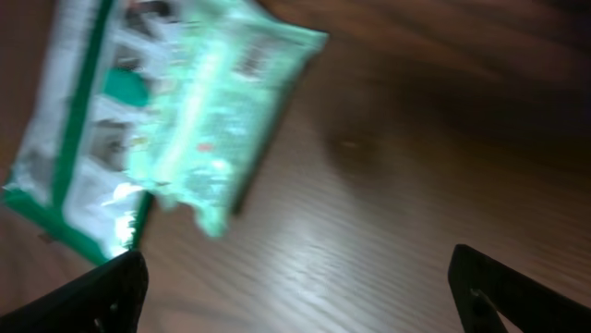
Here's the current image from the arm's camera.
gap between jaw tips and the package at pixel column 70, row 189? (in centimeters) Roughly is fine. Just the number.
22
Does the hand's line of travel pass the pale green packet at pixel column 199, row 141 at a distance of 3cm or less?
no
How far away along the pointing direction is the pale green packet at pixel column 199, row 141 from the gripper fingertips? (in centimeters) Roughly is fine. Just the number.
9
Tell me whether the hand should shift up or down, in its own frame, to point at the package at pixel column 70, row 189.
down
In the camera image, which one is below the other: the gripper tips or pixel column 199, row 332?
pixel column 199, row 332
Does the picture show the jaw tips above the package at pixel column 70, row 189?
no
